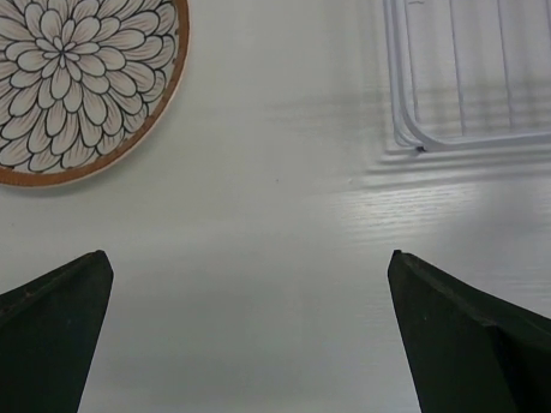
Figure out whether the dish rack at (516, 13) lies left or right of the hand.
right

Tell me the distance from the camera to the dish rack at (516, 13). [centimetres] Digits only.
32.3

